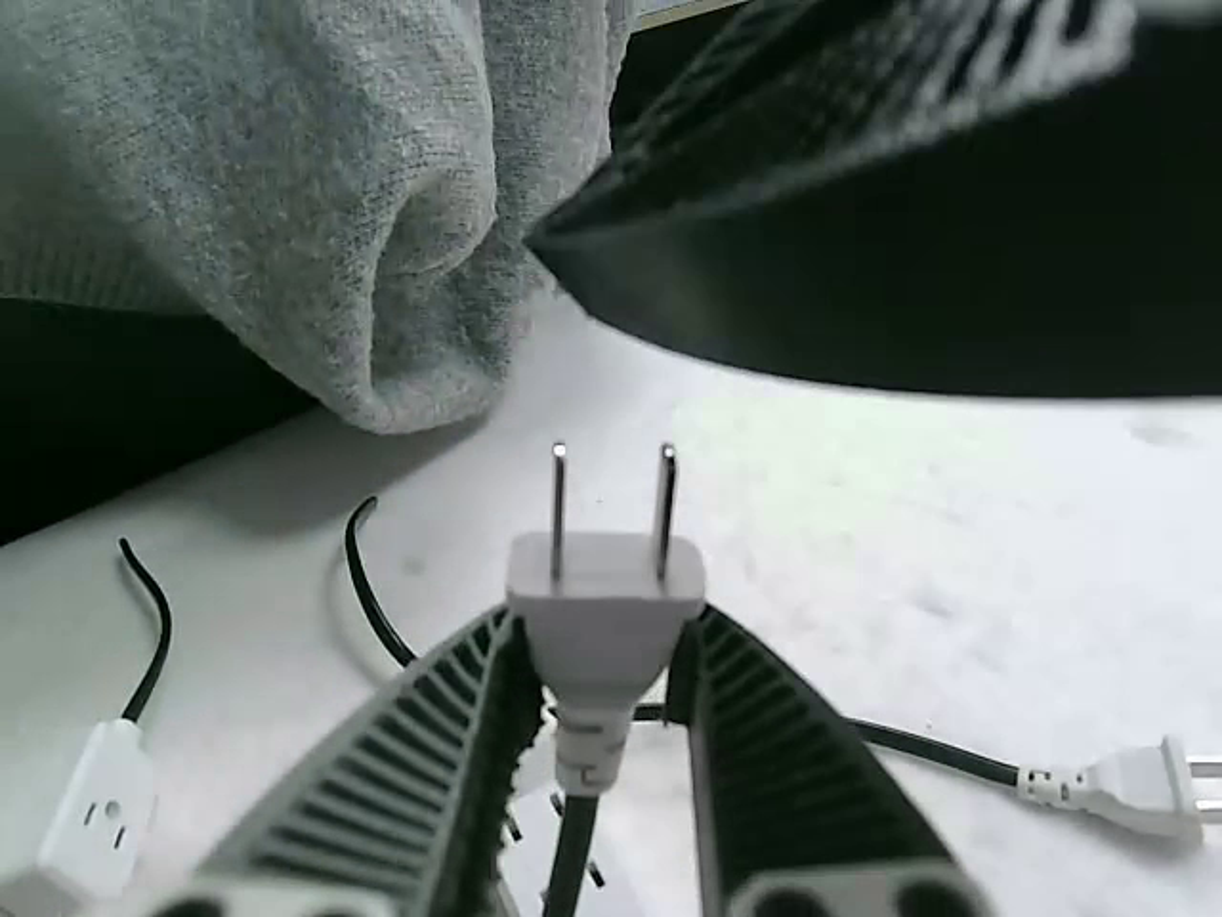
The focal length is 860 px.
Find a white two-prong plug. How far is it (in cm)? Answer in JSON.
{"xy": [604, 572], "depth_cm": 12.1}
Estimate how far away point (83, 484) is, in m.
0.394
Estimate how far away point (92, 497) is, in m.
0.394
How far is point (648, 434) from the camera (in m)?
0.364
